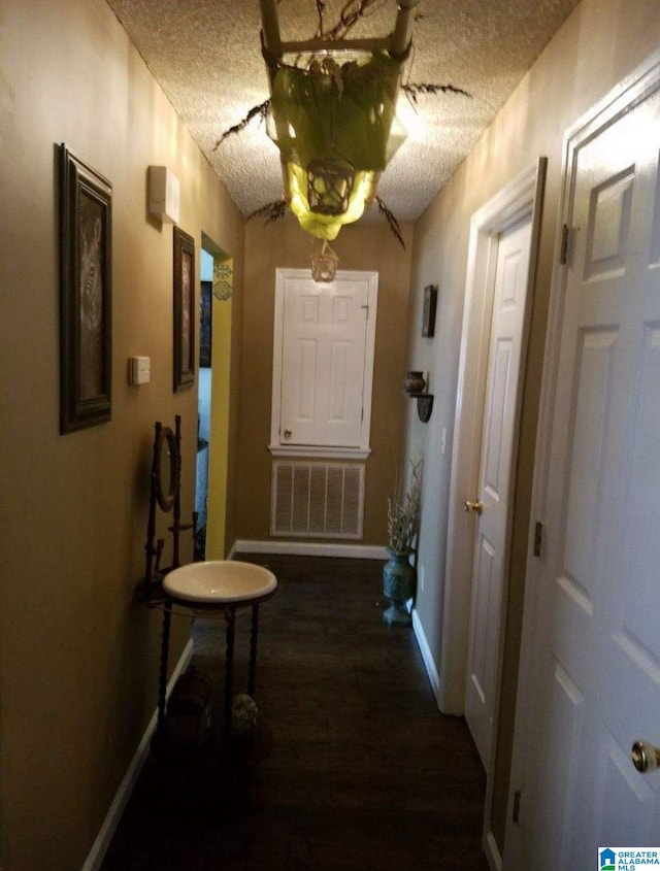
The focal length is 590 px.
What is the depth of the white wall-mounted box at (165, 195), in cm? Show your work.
Edge pixels: (163, 166), (163, 221)
Physical span ≈ 18.9 cm
Span in the image = 221 - 166 = 55 px
Distance from the camera = focal length · physical span / span in the image = 590 · 18.9 / 55 = 202.7 cm
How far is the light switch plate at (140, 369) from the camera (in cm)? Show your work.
Edge pixels: (139, 356), (139, 386)
Physical span ≈ 9.7 cm
Span in the image = 386 - 356 = 30 px
Distance from the camera = focal length · physical span / span in the image = 590 · 9.7 / 30 = 190.8 cm
